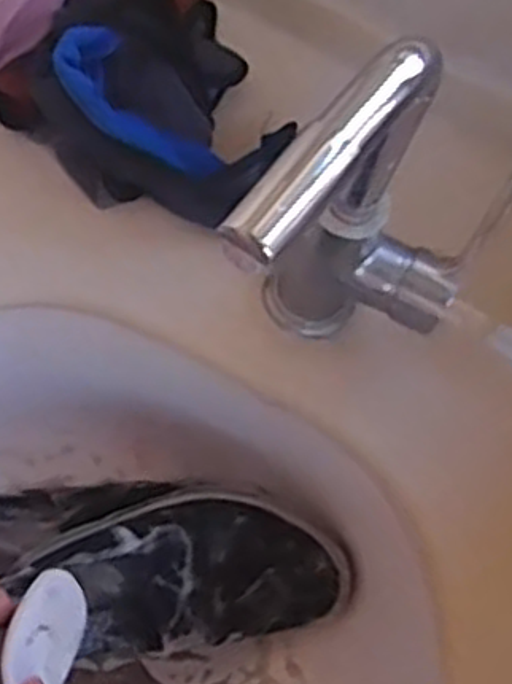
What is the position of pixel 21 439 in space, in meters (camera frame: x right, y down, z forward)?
(-0.174, 0.073, 0.731)

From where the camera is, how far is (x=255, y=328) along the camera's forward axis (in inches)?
25.70

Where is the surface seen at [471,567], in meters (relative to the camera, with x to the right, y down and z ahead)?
(0.127, 0.136, 0.624)

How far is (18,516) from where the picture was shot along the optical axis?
71.2 centimetres

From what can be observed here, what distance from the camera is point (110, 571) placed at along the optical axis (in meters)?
0.665

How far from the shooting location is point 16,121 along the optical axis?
65.5 centimetres

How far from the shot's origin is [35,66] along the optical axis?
616 mm

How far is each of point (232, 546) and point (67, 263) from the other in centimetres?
21.3

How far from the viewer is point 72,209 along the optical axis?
0.657 metres

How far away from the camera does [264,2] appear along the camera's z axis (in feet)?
2.327

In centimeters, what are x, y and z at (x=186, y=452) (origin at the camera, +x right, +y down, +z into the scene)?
(-5.3, 8.3, 75.7)

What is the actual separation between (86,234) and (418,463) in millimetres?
257

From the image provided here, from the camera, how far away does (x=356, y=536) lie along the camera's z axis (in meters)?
0.725

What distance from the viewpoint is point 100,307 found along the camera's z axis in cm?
64.2

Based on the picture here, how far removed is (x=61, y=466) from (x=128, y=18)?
1.079 feet
